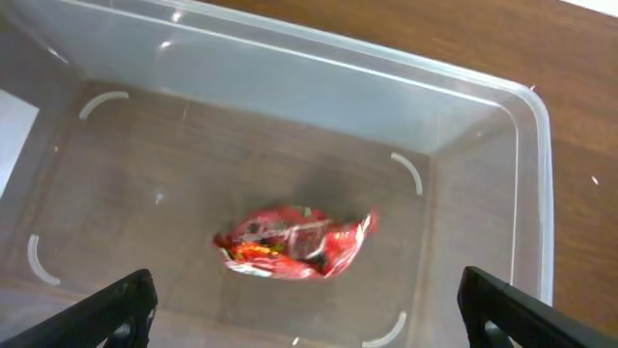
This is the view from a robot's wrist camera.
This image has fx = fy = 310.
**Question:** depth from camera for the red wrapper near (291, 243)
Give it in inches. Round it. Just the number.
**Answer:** 8

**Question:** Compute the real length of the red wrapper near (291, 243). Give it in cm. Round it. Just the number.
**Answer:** 10

